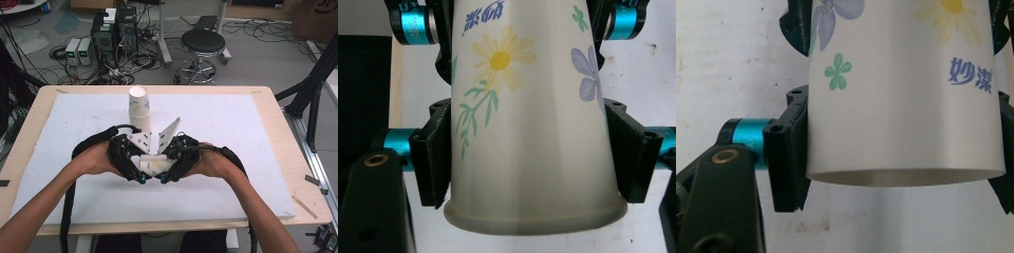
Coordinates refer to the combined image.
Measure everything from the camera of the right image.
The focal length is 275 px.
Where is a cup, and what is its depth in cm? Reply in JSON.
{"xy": [904, 76], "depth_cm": 5.7}
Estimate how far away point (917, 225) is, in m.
0.187
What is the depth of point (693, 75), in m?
0.216
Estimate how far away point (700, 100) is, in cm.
21.1
